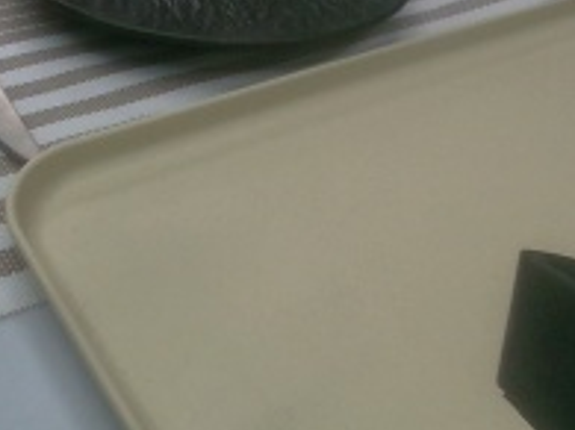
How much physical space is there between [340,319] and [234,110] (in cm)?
9.8

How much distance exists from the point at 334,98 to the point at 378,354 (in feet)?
0.411

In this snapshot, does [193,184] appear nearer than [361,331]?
No

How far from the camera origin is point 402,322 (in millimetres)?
201

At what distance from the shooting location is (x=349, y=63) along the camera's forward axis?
0.932 ft

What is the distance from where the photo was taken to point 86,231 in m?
0.199

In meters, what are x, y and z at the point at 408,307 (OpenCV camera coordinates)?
(0.036, 0.029, 0.205)

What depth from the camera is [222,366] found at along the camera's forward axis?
6.95 inches

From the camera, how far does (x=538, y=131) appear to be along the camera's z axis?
0.291m

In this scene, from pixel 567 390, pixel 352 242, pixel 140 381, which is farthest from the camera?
pixel 352 242

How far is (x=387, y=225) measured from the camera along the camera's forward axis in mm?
230

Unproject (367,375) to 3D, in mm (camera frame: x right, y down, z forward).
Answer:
(22, 45, 185)

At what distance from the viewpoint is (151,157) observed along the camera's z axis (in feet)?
0.751

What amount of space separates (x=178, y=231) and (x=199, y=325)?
0.037 m

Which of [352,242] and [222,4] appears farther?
[222,4]

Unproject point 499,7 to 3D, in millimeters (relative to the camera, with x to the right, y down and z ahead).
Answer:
(113, -113, 382)

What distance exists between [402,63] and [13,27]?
0.593ft

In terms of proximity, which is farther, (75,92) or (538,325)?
(75,92)

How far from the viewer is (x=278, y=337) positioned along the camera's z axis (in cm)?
18.7

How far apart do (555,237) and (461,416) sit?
0.089 metres

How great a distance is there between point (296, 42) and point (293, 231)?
0.100m

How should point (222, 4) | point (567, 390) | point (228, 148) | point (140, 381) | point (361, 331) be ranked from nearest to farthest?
point (567, 390) < point (140, 381) < point (361, 331) < point (228, 148) < point (222, 4)

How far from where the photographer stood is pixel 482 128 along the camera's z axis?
0.286 meters
